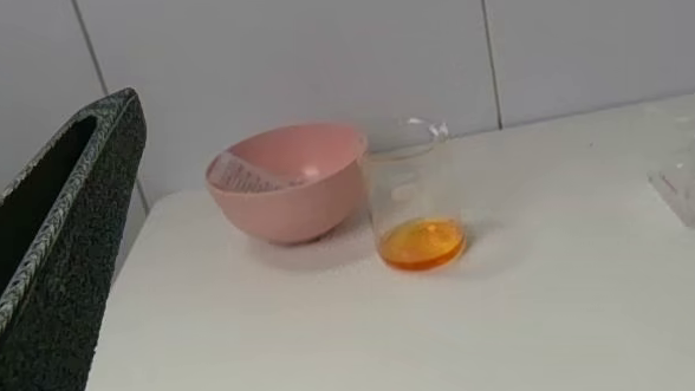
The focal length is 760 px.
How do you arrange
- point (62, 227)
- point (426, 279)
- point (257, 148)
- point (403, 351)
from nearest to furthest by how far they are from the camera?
point (62, 227), point (403, 351), point (426, 279), point (257, 148)

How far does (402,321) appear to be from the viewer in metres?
0.568

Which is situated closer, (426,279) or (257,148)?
(426,279)

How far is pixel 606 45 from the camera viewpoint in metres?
0.782

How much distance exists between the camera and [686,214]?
597 mm

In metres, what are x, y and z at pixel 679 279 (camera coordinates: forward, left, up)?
(0.536, -0.236, -0.059)

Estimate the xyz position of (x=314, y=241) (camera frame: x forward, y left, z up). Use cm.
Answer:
(69.1, 2.8, -4.0)

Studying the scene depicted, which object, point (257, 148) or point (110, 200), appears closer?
point (110, 200)

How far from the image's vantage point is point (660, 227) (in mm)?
593

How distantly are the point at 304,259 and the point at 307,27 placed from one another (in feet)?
0.822

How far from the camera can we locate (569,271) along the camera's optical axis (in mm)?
572

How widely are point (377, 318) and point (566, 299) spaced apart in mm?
139

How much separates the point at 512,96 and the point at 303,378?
0.415m

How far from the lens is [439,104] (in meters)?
0.819

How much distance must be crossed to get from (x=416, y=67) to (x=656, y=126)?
0.249m

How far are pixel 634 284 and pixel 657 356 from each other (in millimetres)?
76

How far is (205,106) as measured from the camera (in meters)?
0.820

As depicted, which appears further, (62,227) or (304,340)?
(304,340)

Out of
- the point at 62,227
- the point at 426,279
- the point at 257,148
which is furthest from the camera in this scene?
the point at 257,148

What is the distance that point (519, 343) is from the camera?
519 millimetres

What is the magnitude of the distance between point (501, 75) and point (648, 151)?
0.179 m

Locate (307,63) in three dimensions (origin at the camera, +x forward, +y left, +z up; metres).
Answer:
(0.796, 0.040, 0.140)

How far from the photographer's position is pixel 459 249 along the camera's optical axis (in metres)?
0.627
